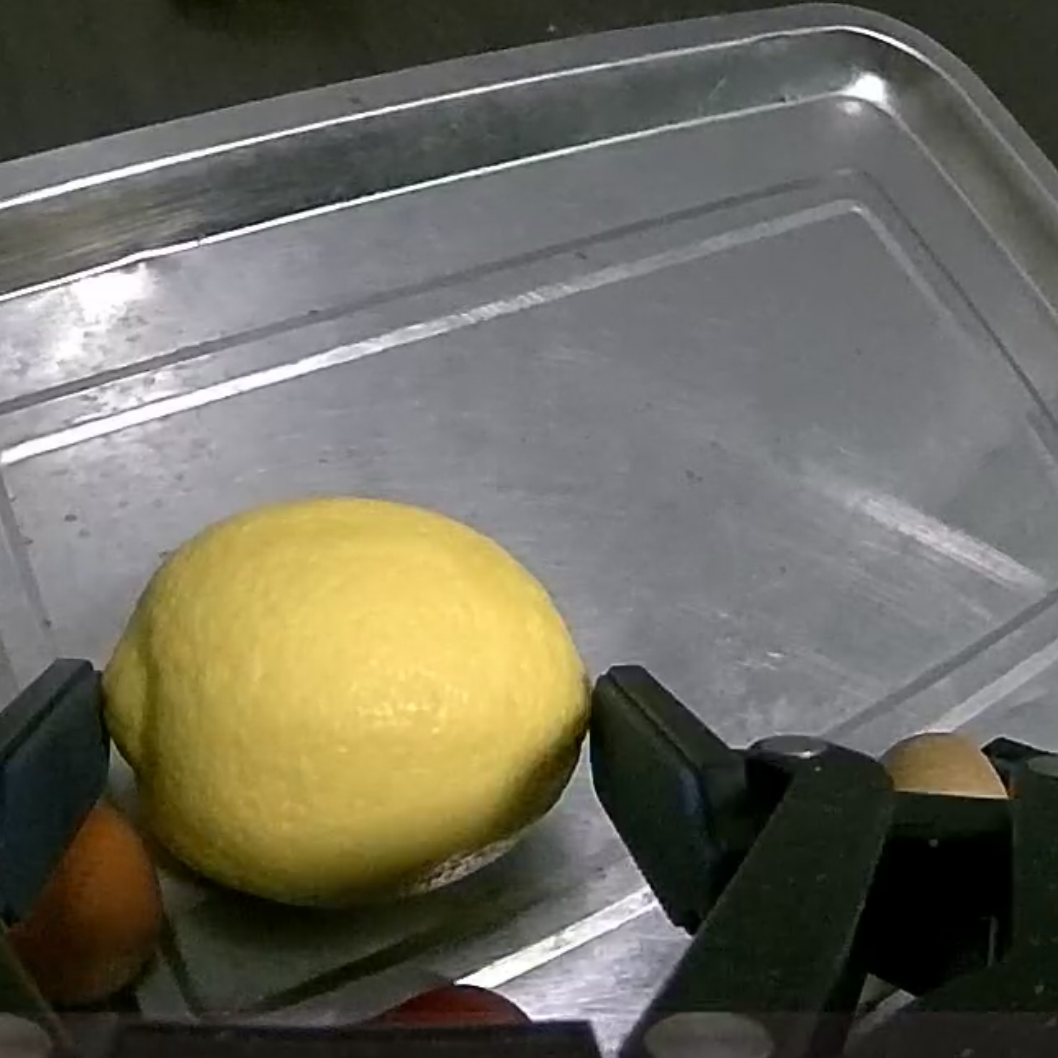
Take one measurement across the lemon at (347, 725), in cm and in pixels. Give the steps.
Real size ≈ 5.2 cm
Endpoints: (347, 498), (347, 907)
Apparent size = 907 - 498 = 409 px
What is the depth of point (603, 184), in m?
0.27
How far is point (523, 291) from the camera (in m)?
0.25
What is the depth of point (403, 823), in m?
0.14
